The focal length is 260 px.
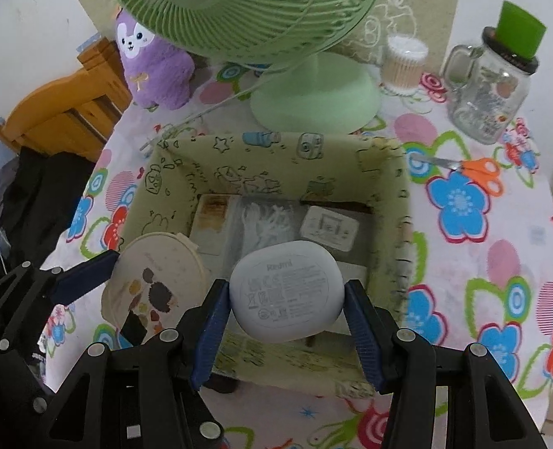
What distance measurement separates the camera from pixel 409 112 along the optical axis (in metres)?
0.27

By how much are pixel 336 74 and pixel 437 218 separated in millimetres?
217

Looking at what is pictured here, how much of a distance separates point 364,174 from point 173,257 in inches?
5.55

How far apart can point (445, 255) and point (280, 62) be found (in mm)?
235

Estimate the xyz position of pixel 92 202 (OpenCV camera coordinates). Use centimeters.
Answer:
(-28.6, -3.3, 32.4)

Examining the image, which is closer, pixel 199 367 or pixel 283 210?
pixel 199 367

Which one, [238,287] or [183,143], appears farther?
[183,143]

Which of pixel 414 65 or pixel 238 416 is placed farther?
pixel 414 65

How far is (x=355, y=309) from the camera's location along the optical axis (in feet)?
0.31

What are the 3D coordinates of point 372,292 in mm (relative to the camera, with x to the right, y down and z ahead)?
(66, 48, 165)

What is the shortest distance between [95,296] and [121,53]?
35.5 cm

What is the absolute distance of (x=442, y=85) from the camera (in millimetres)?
285

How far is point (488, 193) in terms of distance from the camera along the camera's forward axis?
216 mm

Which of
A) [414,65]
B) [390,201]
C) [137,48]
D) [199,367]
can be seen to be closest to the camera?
[199,367]

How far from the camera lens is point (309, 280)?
0.11m

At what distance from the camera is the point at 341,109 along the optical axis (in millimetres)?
272

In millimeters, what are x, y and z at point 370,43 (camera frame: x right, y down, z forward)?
(138, -271, 293)

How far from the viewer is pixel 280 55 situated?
7.01 inches

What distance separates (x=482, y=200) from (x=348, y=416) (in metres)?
0.26

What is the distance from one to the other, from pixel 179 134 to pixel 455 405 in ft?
1.27

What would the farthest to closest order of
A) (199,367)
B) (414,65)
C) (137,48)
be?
(137,48)
(414,65)
(199,367)

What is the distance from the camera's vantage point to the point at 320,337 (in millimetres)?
192

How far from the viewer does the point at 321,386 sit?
0.356ft
